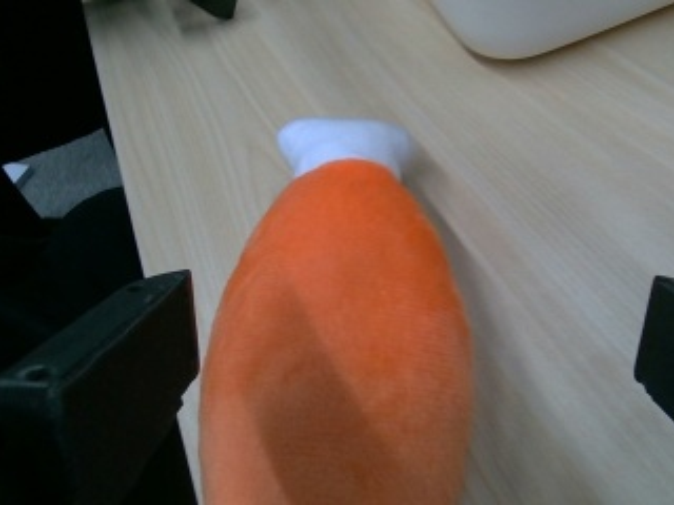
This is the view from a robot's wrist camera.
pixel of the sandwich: sandwich not found
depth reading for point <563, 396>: 13.2 cm
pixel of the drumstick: <340, 325>
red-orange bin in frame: no
